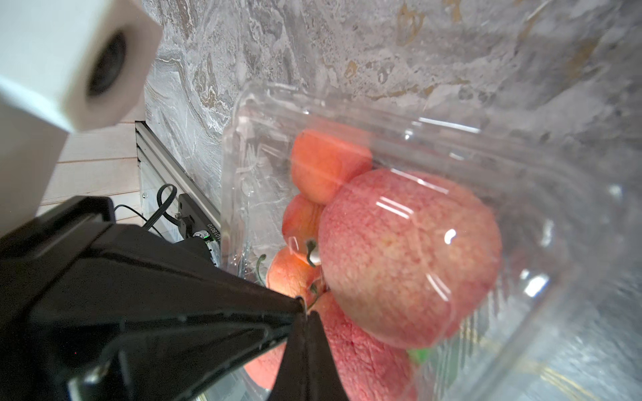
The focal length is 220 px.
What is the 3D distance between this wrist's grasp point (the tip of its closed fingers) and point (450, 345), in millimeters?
89

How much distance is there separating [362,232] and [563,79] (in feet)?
0.295

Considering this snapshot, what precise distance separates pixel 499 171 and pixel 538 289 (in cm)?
5.0

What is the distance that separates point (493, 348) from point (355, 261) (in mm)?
96

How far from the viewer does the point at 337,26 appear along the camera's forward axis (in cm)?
13.3

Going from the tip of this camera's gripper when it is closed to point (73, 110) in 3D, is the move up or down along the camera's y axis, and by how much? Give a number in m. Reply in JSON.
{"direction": "up", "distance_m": 0.070}

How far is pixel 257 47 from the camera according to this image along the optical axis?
0.179m

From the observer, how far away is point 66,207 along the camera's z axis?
0.280 ft

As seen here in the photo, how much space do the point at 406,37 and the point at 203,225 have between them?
27.8 centimetres

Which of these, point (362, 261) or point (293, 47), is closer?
point (362, 261)

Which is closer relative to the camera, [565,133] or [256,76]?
[565,133]

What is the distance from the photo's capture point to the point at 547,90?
8.4 centimetres

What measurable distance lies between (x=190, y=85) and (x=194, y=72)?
0.018m

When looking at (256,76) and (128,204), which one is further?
(128,204)

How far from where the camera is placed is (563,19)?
0.079 meters

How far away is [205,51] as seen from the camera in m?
0.228

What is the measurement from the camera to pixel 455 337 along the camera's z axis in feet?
0.403

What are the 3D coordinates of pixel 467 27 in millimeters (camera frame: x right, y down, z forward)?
(68, -68, 95)

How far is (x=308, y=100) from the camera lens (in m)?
0.157

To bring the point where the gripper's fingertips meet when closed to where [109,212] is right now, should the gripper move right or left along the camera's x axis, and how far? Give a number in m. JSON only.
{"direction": "left", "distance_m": 0.093}

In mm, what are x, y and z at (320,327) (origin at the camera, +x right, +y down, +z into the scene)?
(5, 45, 83)

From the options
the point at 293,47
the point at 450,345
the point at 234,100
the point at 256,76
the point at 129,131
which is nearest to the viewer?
the point at 450,345

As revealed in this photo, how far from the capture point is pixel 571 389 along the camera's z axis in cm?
9.7

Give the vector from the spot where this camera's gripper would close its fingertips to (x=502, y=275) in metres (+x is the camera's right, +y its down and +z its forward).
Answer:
(0.090, -0.017, 0.009)

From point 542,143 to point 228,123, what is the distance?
22.6cm

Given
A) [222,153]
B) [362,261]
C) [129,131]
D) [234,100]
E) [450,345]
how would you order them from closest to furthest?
[362,261], [450,345], [234,100], [222,153], [129,131]

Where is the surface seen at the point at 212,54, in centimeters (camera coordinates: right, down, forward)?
(-9.4, -13.2, 22.2)
